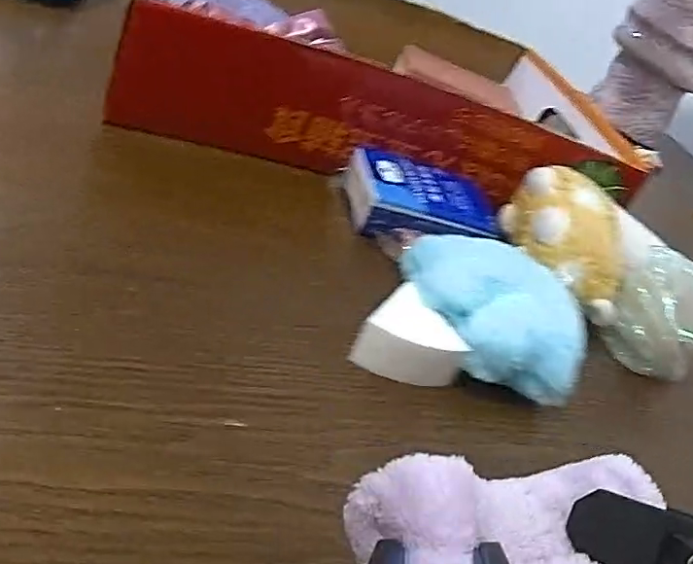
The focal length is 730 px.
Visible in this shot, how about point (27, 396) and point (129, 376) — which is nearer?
point (27, 396)

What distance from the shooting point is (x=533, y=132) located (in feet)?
1.325

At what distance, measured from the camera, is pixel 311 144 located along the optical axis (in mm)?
390

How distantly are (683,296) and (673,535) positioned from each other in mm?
220

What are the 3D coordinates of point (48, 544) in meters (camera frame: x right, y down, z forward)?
(-0.081, 0.066, 0.172)

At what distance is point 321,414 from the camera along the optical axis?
0.827ft

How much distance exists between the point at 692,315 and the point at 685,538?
0.716 ft

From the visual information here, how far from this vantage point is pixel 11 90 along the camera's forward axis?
0.354 meters

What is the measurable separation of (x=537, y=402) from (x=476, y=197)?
0.437ft

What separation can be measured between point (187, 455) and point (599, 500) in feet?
0.400

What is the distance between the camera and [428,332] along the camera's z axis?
0.282 m

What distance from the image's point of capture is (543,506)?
173mm

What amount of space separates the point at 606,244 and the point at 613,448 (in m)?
0.113

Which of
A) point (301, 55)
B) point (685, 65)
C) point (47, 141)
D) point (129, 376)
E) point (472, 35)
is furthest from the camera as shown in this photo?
point (685, 65)

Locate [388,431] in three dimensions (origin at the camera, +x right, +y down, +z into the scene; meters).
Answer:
(0.015, 0.053, 0.257)

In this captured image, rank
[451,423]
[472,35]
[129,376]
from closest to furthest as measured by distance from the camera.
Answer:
[129,376] < [451,423] < [472,35]

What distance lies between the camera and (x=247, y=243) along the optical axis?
321 millimetres

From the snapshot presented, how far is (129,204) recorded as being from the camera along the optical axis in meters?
0.311

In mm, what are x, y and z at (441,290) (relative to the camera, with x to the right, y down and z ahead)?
(38, 3, 293)

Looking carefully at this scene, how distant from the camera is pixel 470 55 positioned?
1.984ft

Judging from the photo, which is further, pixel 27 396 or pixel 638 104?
pixel 638 104

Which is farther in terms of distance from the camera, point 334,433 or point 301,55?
point 301,55
